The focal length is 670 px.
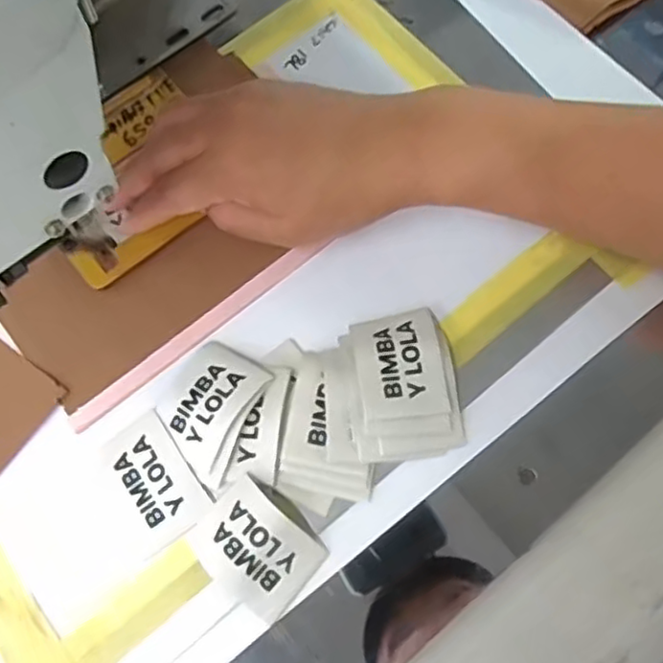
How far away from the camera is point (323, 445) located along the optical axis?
0.310 meters

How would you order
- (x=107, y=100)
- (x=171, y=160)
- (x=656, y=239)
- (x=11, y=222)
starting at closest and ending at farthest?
(x=11, y=222) < (x=656, y=239) < (x=171, y=160) < (x=107, y=100)

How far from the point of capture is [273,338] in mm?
339

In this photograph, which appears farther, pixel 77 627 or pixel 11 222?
pixel 77 627

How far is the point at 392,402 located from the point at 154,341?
12.5 cm

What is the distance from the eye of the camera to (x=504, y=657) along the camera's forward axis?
0.304 metres

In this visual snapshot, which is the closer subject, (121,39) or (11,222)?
(11,222)

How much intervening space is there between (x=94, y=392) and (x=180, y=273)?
0.073m

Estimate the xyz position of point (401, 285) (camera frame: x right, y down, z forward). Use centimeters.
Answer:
(3.6, -2.3, 34.5)

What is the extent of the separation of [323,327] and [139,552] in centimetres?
13.6

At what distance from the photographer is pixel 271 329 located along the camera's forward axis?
339mm

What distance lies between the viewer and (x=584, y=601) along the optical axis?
1.010 ft

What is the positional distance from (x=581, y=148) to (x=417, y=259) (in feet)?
0.312

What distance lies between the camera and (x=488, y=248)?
34.5cm

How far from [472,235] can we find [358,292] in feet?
0.215

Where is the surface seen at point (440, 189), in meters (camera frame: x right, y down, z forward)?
(0.049, -0.064, 0.304)

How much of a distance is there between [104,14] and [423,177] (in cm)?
21.8

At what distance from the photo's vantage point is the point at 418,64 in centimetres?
38.9

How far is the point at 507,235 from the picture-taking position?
346mm

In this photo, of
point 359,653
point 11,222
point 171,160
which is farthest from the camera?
point 359,653

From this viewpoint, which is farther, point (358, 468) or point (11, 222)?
point (358, 468)

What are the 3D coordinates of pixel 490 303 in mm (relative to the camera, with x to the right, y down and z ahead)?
(81, -14, 342)

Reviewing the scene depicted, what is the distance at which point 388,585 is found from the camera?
619 mm
